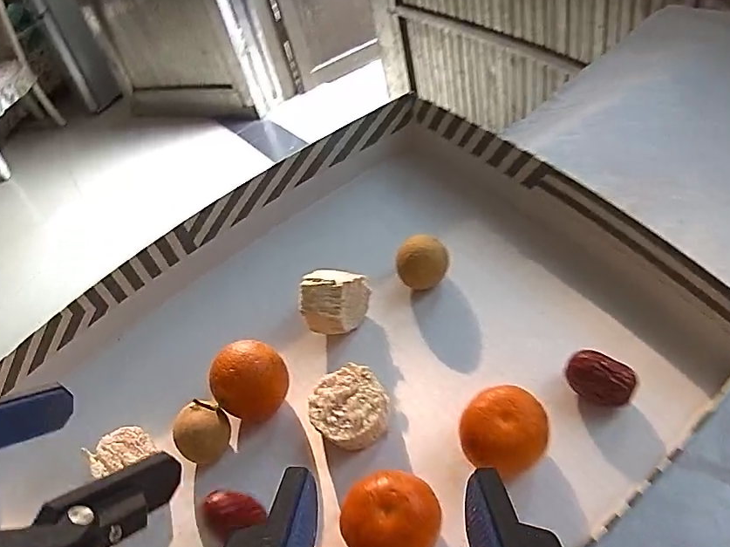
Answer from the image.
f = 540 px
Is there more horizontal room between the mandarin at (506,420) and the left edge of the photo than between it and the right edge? Yes
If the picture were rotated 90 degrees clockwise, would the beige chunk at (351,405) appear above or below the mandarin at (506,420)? Above
